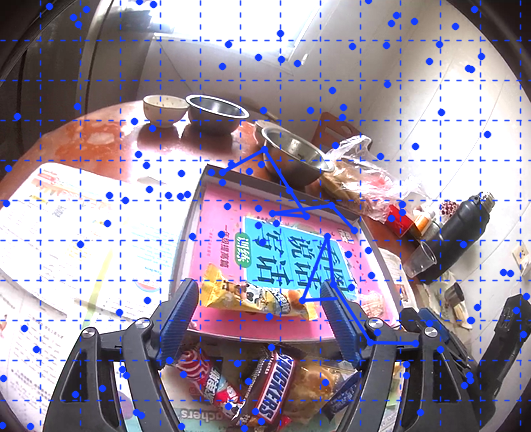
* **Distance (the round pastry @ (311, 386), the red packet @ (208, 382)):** 0.081 m
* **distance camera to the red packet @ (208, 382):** 0.113 m
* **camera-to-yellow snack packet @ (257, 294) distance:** 0.175 m
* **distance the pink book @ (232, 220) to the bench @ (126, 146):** 0.254 m
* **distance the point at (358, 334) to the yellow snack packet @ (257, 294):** 0.116 m
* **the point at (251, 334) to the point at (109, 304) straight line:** 0.132 m
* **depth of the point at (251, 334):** 0.167 m
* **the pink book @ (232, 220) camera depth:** 0.262 m
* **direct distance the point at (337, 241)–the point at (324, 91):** 1.254 m
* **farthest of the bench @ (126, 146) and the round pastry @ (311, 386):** the bench
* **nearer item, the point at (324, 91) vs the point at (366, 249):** the point at (366, 249)
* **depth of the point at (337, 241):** 0.333 m
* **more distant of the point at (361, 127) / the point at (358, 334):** the point at (361, 127)
